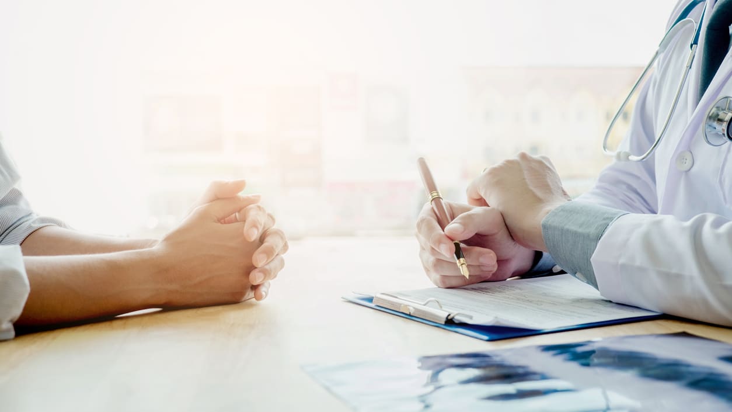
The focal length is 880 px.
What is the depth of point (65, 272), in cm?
90.6
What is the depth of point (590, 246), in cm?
91.6
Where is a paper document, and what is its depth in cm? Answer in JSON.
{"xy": [523, 303], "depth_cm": 91.1}
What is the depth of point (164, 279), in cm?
95.1
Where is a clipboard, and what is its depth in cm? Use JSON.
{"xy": [480, 329], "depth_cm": 80.7}
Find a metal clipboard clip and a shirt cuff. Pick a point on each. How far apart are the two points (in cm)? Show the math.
Metal clipboard clip: at (418, 308), depth ≈ 86.9 cm
Shirt cuff: at (577, 236), depth ≈ 93.0 cm
Offset in the image plane ≈ 18.4 cm
Depth offset = 93.0 - 86.9 = 6.1 cm
Distance = √(offset in the image plane² + depth offset²) = √(18.4² + 6.1²) = 19.4 cm
